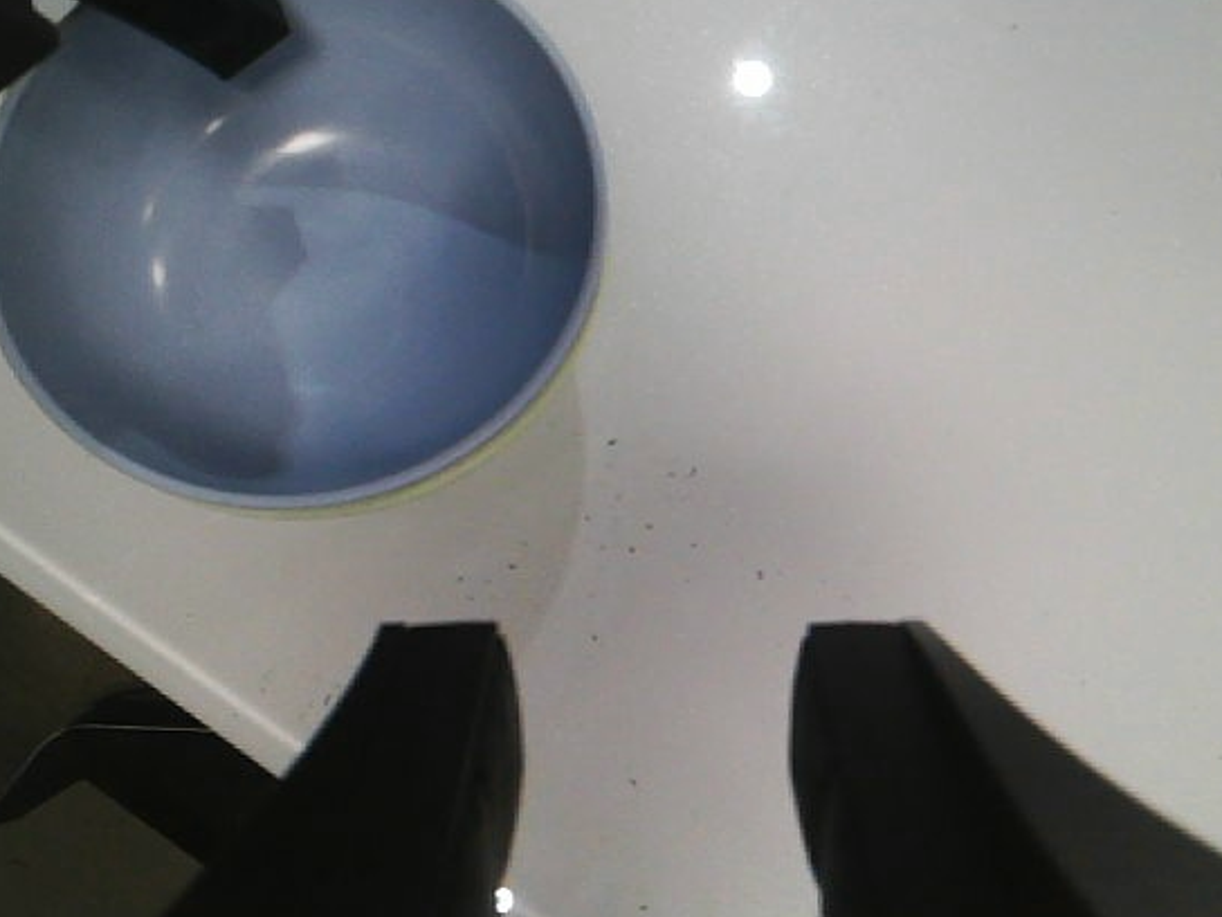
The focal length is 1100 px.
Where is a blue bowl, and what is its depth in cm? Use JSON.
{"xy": [288, 212], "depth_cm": 30.3}
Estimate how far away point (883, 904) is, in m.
0.074
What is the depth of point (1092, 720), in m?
0.285
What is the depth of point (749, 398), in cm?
30.7
